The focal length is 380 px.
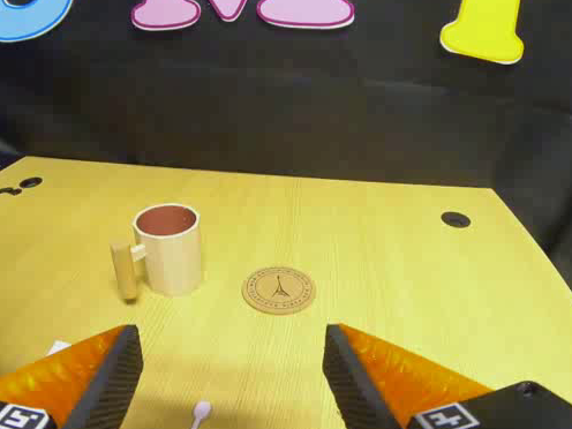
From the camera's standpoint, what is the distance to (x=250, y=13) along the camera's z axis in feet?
1.654

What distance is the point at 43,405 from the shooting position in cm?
7.7

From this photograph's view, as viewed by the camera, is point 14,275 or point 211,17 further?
point 211,17

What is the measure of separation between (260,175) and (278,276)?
0.318 m

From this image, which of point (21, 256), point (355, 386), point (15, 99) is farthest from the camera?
point (15, 99)

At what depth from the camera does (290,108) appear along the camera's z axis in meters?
0.632

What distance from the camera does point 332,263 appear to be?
0.489m

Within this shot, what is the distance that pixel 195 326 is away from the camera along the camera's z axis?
37.8cm

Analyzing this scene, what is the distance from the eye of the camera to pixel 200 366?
0.332 metres

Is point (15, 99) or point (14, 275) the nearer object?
point (14, 275)

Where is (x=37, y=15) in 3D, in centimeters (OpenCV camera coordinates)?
(-44.5, -40.9, 47.4)

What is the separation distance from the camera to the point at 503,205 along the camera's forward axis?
0.627m

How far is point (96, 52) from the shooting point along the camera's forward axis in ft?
1.788

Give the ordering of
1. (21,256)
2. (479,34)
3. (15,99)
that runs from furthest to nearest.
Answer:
(15,99) → (479,34) → (21,256)

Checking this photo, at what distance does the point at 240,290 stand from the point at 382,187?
1.256 ft

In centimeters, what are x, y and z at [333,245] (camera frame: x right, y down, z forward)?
(6.9, 5.0, 52.8)

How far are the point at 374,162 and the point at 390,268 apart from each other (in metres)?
0.300

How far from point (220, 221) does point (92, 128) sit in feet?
1.232

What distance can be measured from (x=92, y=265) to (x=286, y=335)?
277 mm

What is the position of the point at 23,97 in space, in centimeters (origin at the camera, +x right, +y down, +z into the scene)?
(-55.4, -27.4, 61.1)

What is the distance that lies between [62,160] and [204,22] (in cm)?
50.9

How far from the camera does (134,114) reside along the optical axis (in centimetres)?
64.7
